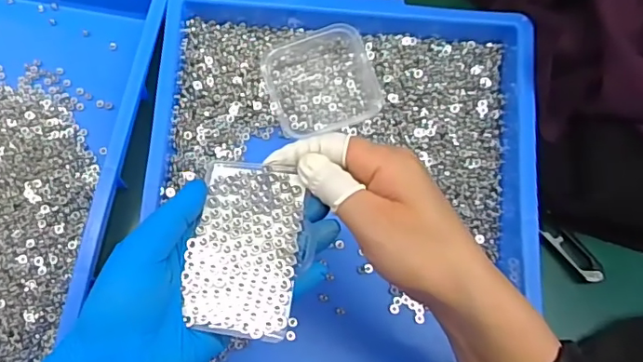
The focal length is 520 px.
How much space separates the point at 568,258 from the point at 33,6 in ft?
1.631

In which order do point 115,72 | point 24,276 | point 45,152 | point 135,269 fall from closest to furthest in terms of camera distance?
point 135,269
point 24,276
point 45,152
point 115,72

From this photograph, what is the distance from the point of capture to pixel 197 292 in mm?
263

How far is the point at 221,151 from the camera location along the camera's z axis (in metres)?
0.425

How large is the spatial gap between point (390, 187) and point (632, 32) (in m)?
0.255

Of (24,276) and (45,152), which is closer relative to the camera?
(24,276)

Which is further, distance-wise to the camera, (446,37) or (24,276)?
(446,37)

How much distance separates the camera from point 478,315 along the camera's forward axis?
0.273m

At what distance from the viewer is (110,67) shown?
438 millimetres

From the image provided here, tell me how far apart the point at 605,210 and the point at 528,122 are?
97mm

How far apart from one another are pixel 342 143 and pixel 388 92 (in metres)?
0.185

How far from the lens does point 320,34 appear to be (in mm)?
455

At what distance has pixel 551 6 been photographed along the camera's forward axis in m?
0.461

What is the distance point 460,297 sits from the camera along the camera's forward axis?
26.8cm

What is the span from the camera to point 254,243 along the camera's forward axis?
0.272 meters

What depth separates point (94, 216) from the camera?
0.354m

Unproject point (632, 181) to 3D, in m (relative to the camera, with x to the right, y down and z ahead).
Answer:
(0.223, 0.003, 0.435)

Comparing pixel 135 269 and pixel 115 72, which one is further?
pixel 115 72

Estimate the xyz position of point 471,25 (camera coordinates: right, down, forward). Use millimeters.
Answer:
(117, -125, 468)

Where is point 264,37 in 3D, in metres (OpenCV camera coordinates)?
(-0.051, -0.122, 0.456)

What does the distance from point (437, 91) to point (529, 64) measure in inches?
2.63

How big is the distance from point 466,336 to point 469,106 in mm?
222

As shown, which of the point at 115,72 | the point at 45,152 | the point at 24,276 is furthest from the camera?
the point at 115,72
